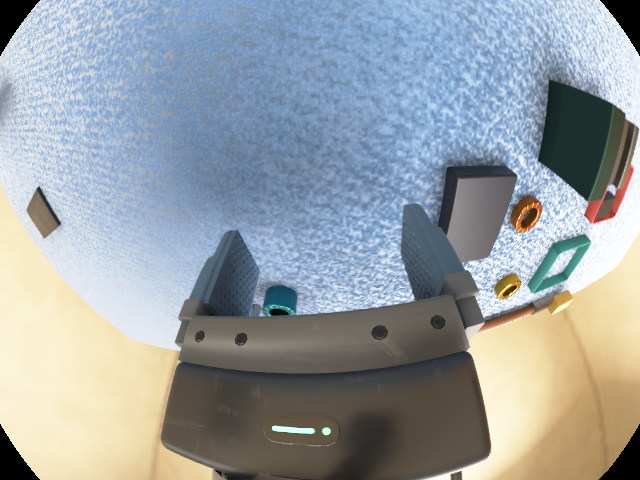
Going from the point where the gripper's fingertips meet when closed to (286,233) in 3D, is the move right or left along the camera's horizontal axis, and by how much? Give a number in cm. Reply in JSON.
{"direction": "left", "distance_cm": 2.9}

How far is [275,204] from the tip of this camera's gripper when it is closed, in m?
0.052

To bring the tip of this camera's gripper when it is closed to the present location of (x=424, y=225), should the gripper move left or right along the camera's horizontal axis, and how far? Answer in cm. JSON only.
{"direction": "right", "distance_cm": 4.7}

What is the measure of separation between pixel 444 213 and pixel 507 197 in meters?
0.057

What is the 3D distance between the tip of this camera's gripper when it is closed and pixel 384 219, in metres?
0.063

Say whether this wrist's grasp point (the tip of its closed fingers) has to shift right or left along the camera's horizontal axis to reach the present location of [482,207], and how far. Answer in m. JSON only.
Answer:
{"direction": "right", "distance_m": 0.121}

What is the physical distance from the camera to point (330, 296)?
0.239 meters

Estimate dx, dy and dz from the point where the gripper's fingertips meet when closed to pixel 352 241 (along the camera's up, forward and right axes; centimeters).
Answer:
(0.0, 5.2, 2.5)

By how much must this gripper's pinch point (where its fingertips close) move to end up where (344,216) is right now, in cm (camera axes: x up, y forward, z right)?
(1.9, 3.5, 1.7)

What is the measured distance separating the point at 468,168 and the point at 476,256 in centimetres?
8.8

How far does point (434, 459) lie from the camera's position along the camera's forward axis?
1.09 inches

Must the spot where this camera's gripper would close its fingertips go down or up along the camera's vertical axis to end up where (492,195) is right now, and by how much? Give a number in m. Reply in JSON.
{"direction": "up", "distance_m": 0.034}

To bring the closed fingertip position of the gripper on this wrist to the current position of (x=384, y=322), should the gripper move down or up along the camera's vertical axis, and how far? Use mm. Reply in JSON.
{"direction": "down", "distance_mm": 23}

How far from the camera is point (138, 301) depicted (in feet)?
0.927

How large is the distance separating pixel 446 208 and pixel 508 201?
0.188 feet

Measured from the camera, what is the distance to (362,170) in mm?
141

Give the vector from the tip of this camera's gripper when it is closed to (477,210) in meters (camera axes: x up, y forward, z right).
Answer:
(0.023, 0.006, 0.117)

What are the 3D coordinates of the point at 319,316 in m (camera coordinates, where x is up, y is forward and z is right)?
(-0.024, 0.066, 0.000)

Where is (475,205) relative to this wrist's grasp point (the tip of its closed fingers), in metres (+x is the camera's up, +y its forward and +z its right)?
(0.026, 0.003, 0.113)

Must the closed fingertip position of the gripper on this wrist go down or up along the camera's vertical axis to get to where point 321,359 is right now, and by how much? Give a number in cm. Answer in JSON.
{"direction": "down", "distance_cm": 3.2}
